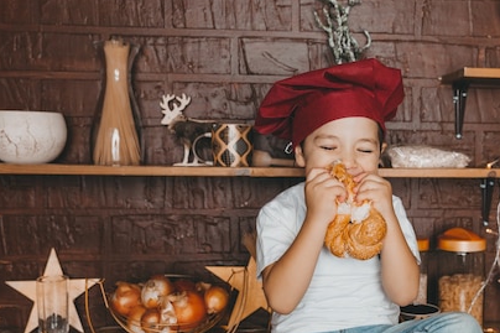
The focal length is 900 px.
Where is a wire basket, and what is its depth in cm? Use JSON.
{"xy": [161, 329], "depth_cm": 180.2}
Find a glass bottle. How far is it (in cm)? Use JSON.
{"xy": [118, 109], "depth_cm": 186.0}
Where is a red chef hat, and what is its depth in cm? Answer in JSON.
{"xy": [329, 98], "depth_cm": 164.7}
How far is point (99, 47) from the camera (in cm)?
188.3
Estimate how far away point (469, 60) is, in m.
1.979
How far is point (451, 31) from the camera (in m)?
1.969
